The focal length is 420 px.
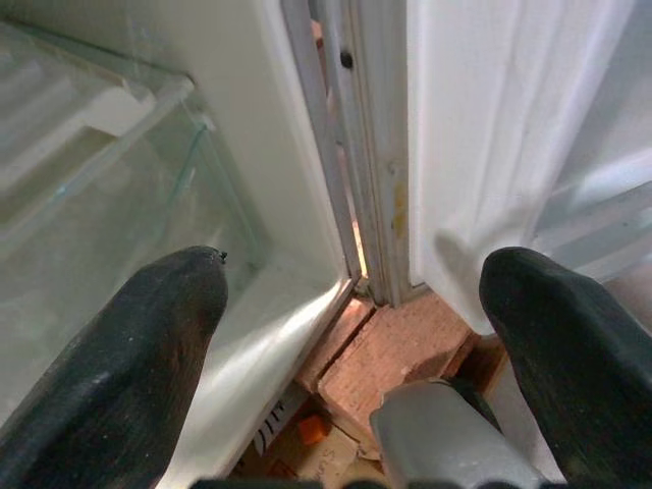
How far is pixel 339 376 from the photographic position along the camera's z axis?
0.429 m

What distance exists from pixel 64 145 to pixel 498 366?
1.767 feet

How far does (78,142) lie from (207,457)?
0.873ft

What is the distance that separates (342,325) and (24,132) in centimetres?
33.0

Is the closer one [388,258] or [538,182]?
[538,182]

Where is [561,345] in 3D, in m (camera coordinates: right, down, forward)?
(0.040, 0.018, 0.071)

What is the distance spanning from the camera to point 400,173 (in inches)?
10.24

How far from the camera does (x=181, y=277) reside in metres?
0.074

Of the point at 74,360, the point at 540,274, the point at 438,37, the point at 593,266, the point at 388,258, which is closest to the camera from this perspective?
the point at 74,360

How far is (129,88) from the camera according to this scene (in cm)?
23.2

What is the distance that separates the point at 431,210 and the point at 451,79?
0.106 meters

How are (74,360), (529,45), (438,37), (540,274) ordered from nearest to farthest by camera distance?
(74,360)
(540,274)
(529,45)
(438,37)

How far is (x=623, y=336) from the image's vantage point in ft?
0.201

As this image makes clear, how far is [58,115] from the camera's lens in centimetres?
21.3

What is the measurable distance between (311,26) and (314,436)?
0.515 m

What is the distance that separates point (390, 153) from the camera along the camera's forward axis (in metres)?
0.247

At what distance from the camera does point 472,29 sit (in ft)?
0.520

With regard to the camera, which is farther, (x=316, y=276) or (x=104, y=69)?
(x=316, y=276)

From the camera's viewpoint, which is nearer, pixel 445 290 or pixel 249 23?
pixel 249 23

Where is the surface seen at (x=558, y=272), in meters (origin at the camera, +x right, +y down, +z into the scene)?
(0.042, 0.006, 0.077)

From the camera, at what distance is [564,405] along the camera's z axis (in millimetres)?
71

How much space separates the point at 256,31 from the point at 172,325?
18.9 centimetres

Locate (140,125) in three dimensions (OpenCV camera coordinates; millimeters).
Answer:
(-113, -69, 242)
